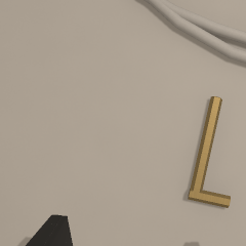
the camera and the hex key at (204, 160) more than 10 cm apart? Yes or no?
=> Yes.
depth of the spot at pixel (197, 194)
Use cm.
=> 14.6 cm.
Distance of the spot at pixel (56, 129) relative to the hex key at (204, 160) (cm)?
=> 7.2 cm.
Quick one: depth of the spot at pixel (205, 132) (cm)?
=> 14.9 cm.
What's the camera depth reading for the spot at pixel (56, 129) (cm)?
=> 16.4 cm.
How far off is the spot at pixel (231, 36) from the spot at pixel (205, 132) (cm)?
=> 4.9 cm.
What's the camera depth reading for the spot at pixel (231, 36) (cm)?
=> 15.4 cm.
